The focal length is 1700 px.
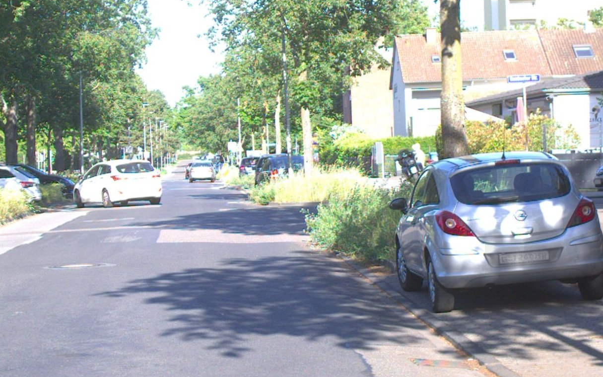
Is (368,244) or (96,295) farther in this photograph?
(368,244)

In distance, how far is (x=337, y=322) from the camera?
1587 centimetres

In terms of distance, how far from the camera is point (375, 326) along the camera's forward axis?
15113 mm

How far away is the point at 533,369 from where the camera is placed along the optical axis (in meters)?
12.6

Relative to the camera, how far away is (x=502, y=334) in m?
14.6

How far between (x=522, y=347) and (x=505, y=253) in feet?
7.96

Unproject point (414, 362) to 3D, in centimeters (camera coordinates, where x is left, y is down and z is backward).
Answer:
(-86, 132, -1300)

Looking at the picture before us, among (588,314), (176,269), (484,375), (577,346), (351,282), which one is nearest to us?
(484,375)

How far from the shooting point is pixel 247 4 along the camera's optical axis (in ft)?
174

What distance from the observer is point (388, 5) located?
5315 cm

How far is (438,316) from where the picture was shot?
53.8 ft

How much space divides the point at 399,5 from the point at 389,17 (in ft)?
3.22

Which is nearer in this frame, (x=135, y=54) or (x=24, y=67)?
(x=24, y=67)

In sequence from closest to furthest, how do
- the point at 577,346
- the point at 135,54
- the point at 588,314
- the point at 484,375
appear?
the point at 484,375 → the point at 577,346 → the point at 588,314 → the point at 135,54

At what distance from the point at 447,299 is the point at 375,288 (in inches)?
132

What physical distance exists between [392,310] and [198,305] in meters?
1.97

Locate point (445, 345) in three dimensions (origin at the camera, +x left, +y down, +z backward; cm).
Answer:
(-119, 129, -1415)

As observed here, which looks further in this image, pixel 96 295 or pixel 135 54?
pixel 135 54

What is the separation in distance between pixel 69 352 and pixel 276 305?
4418 millimetres

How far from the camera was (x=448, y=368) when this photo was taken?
12698 mm

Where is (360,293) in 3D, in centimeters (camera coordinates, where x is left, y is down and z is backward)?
(-67, 117, -1916)

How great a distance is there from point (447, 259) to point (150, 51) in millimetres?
56708

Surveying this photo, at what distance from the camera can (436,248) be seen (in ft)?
56.3
